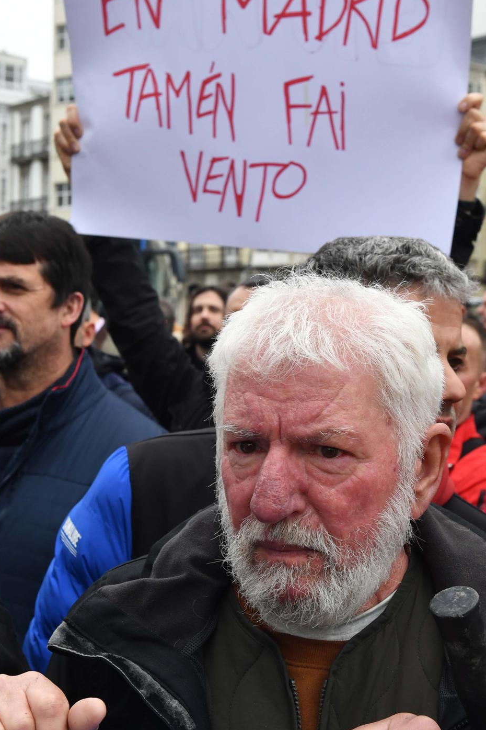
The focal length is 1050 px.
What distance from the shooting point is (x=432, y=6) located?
2879mm

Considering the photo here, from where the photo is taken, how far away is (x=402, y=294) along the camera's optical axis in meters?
2.18

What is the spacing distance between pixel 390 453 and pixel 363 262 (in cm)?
65

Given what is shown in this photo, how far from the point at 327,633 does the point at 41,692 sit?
49 centimetres

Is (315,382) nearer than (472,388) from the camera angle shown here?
Yes

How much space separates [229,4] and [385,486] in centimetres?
187

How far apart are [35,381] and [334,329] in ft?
6.17

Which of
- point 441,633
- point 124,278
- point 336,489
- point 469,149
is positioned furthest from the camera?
point 124,278

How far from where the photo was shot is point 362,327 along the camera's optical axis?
5.55 ft

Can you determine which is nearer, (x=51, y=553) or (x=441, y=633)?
(x=441, y=633)

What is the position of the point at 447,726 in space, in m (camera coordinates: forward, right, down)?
(1.61, 0.31, 0.55)

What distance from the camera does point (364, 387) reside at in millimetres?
1651

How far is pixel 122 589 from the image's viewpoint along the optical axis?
68.9 inches

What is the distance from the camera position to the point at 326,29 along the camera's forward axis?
9.83 ft

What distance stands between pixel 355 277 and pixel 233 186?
3.20 feet

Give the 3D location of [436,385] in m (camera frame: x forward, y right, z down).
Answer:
(1.77, 0.33, 0.04)

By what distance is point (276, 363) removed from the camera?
1.65m

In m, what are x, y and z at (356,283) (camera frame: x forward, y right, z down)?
(1.83, 0.20, -0.14)

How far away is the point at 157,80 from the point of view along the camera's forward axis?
313cm

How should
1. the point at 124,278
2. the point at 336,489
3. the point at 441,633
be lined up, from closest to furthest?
the point at 441,633, the point at 336,489, the point at 124,278

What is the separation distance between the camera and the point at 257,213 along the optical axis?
303cm

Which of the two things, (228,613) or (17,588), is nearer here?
(228,613)

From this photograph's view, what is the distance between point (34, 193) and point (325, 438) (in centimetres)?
6913
